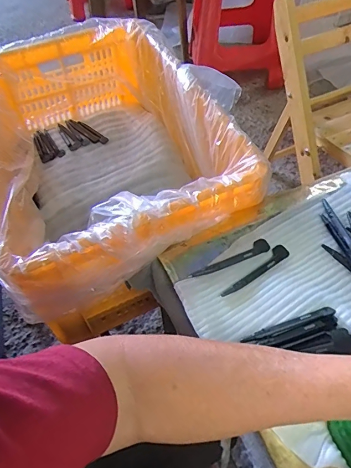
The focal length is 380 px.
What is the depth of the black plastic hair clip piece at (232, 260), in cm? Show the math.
Edge pixels: (193, 277), (266, 241)
Real size ≈ 9.4 cm
Size in pixels = √((266 - 193)² + (277 - 241)²) = 81 px
Depth = focal length × real size / size in pixels = 380 × 9.4 / 81 = 44.1 cm
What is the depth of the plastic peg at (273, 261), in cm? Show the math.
Edge pixels: (220, 295), (287, 249)
Real size ≈ 8.9 cm
Size in pixels = √((287 - 220)² + (295 - 249)²) = 81 px
Depth = focal length × real size / size in pixels = 380 × 8.9 / 81 = 41.8 cm
